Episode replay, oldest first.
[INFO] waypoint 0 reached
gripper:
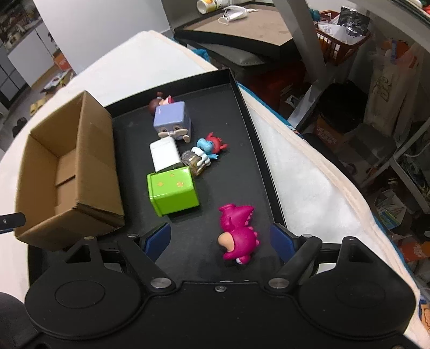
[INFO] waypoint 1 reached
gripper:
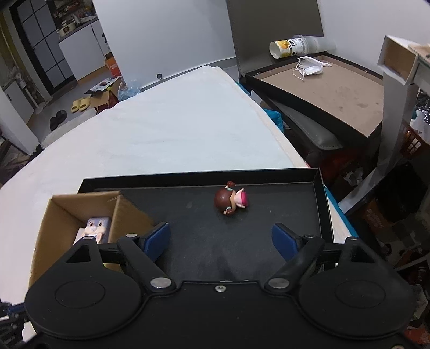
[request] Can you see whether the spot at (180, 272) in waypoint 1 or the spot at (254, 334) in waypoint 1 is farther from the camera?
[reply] spot at (180, 272) in waypoint 1
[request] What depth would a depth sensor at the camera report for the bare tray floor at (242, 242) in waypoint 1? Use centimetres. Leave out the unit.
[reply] 25.1
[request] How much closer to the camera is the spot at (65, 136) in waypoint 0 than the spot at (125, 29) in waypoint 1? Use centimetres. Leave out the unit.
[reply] 68.7
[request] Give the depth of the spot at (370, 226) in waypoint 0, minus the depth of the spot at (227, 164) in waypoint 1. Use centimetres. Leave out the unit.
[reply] -13.3
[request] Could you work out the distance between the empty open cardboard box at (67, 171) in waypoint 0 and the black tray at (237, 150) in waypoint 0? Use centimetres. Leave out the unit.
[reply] 30.6
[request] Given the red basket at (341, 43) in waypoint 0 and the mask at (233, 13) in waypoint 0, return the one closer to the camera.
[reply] red basket
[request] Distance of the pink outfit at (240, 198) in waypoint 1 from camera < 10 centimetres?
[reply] No.
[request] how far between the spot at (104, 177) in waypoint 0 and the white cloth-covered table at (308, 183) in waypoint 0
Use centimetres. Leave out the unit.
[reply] 25.5
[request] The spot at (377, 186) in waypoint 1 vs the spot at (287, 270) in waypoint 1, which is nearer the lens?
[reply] spot at (287, 270) in waypoint 1
